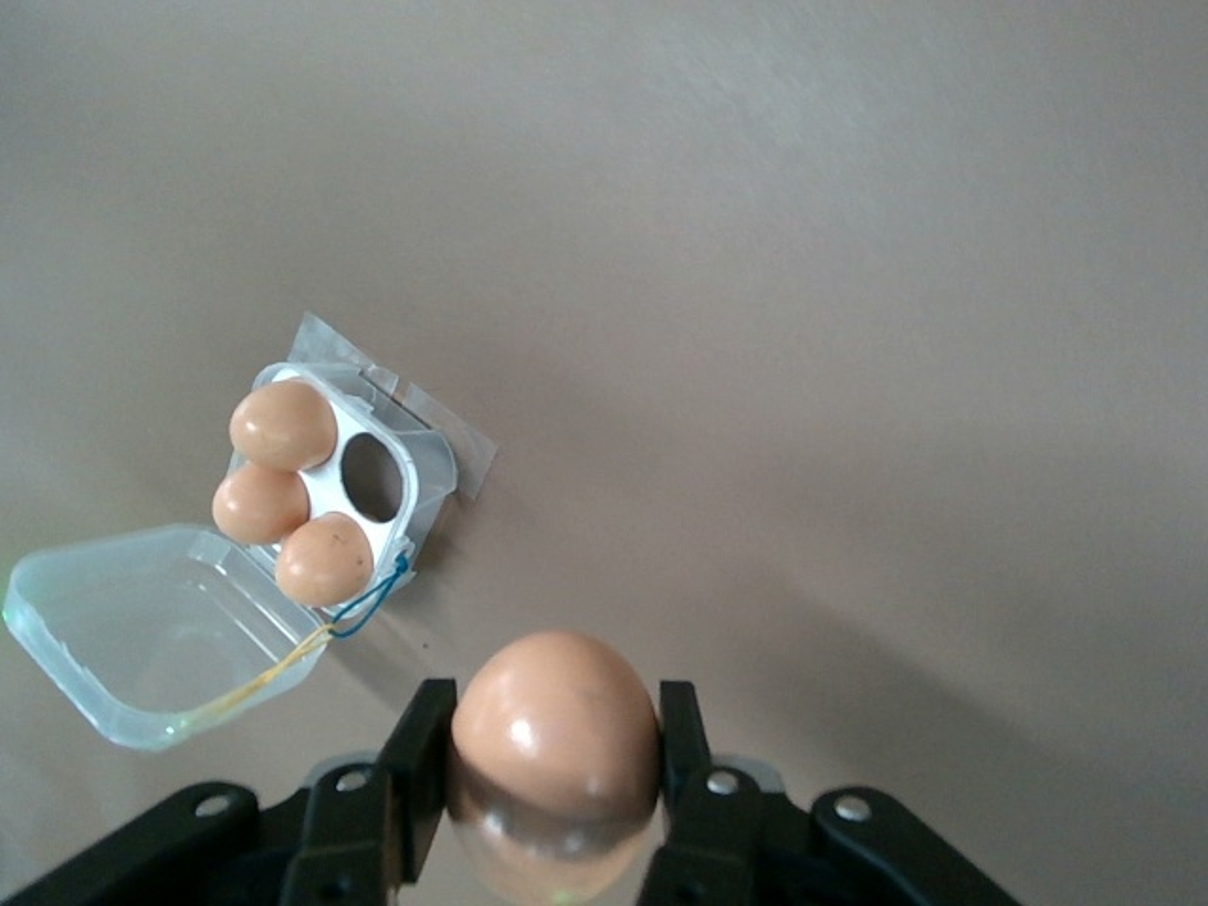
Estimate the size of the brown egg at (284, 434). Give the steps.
Physical size ~ 4.0 cm
Edges: (284, 382), (284, 470)
Size in pixels = 470 - 382 = 88 px
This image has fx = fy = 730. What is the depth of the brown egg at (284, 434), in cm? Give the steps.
Depth = focal length * physical size / size in pixels = 730 * 4.0 / 88 = 33.2 cm
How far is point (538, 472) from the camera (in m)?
0.33
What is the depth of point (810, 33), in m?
0.25
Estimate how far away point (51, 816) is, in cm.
58.3
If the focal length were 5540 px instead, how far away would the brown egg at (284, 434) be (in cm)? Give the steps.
Depth = focal length * physical size / size in pixels = 5540 * 4.0 / 88 = 251.8 cm
